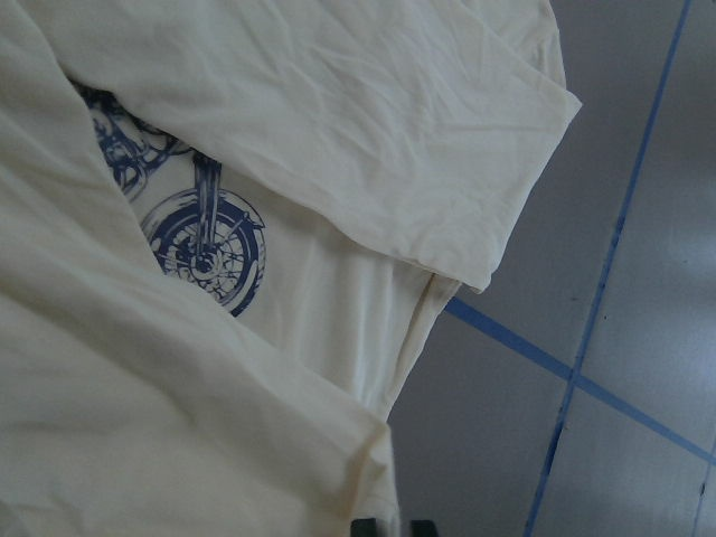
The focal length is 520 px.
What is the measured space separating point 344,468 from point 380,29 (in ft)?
0.630

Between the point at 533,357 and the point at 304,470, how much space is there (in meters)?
0.213

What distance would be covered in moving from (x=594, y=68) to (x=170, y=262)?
333 mm

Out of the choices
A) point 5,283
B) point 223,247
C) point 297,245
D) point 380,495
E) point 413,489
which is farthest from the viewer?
point 413,489

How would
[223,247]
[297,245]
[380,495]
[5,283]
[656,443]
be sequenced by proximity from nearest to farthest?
[5,283]
[380,495]
[223,247]
[297,245]
[656,443]

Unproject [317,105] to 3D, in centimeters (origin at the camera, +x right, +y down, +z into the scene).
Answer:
(-1.8, -7.1, 22.4)

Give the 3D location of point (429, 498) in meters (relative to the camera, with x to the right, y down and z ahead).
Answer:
(0.040, 0.130, 0.299)

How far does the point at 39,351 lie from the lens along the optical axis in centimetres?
16.2

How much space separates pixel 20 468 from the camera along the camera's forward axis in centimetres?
16.4

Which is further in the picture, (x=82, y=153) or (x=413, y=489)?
(x=413, y=489)

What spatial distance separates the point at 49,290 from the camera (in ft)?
0.528

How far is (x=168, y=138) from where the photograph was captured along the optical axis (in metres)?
0.187

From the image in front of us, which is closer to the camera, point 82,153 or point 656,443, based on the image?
point 82,153

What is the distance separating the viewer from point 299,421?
0.190 meters

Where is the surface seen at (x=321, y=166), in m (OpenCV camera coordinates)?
(-0.016, -0.046, 0.227)

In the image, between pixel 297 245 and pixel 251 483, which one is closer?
pixel 251 483

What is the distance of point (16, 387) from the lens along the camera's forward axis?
16.0cm

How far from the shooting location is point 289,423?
0.190 meters

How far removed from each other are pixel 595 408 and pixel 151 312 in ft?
1.234

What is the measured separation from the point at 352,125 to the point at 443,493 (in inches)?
8.53

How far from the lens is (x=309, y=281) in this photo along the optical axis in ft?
0.758

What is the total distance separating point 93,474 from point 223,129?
131mm

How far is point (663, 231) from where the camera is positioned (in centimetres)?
48.1
